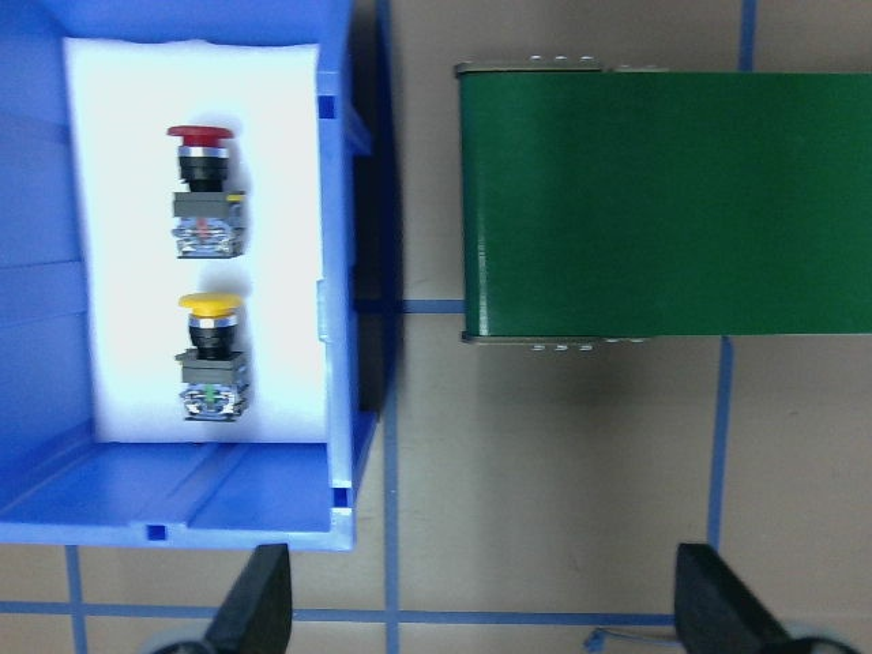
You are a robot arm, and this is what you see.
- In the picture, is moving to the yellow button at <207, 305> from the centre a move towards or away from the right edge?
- Away from
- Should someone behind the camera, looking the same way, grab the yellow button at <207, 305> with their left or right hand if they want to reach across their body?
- Right
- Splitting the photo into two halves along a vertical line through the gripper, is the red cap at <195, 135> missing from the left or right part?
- Right
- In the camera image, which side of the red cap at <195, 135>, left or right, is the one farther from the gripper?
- Left
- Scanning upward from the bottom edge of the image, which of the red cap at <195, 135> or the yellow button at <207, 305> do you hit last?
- The red cap
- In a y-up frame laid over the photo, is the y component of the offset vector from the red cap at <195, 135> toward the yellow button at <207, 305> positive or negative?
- Negative
